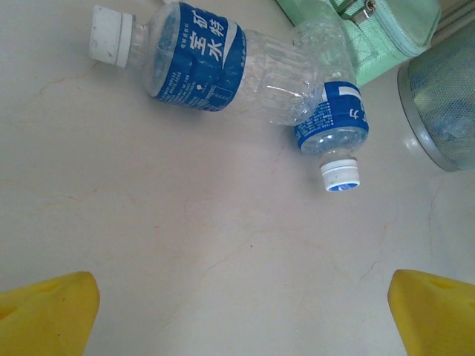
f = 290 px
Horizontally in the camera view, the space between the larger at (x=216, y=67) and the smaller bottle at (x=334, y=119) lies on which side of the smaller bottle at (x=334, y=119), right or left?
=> Left.
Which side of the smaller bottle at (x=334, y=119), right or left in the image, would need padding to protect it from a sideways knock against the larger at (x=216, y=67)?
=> Left.
